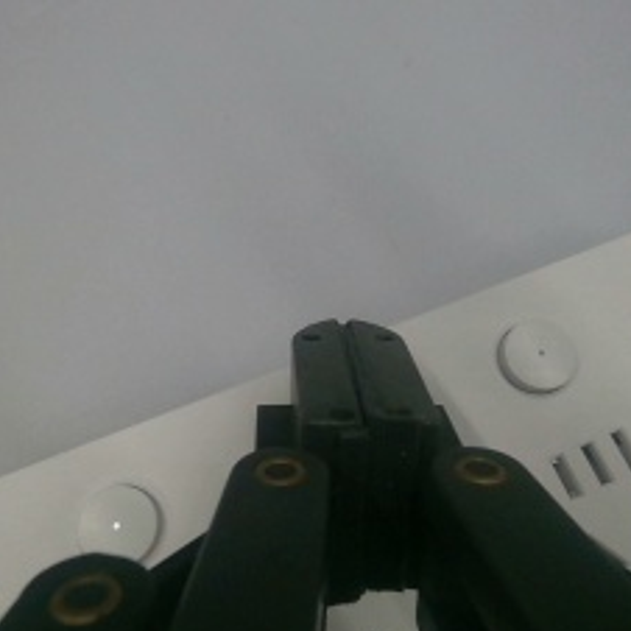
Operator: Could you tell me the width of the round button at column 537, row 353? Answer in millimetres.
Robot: About 14mm.
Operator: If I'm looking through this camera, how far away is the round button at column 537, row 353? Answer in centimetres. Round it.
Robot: About 11cm from the camera.
